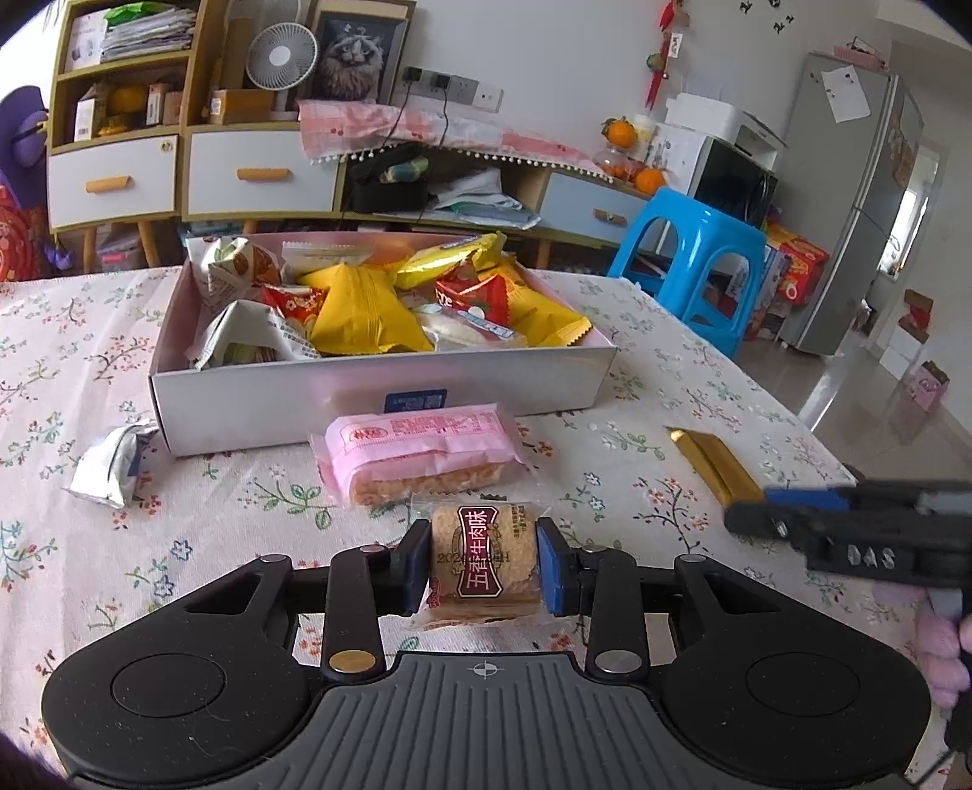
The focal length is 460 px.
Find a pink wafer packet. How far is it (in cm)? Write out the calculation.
Pixel: (420, 453)
Opposite edges: (413, 410), (425, 493)
Size in the image = √((425 − 413)² + (493 − 410)²) = 84 px
Physical size ≈ 3.6 cm
Depth = focal length × physical size / size in the image = 460 × 3.6 / 84 = 19.7 cm
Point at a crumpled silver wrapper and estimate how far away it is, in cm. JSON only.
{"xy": [113, 468], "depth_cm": 14.6}
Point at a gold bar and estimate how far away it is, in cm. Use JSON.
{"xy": [711, 462], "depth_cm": 25.9}
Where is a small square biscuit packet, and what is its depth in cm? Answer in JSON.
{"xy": [483, 547], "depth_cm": 13.0}
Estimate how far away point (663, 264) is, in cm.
140.3
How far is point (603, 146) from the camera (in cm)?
130.4
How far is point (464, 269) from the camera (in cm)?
27.4
